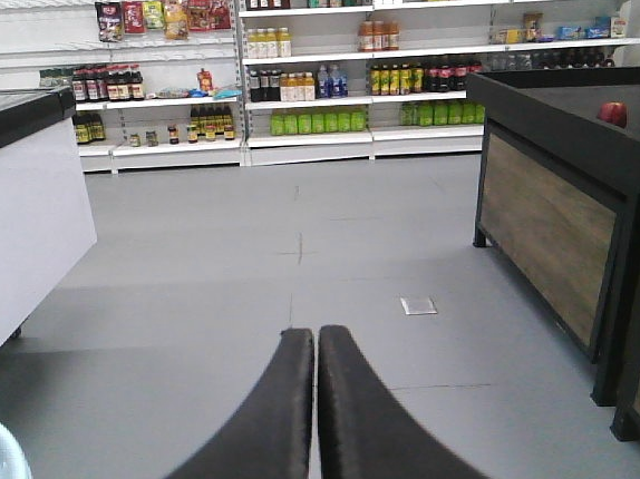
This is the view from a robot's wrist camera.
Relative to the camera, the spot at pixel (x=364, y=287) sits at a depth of 7.2 feet.
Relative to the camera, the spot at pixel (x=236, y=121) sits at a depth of 13.9 feet.
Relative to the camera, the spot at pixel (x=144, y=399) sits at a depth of 5.3 feet.
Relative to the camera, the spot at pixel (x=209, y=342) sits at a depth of 6.2 feet.
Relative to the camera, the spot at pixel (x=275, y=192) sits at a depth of 11.2 feet.
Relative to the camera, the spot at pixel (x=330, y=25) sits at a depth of 13.2 feet.
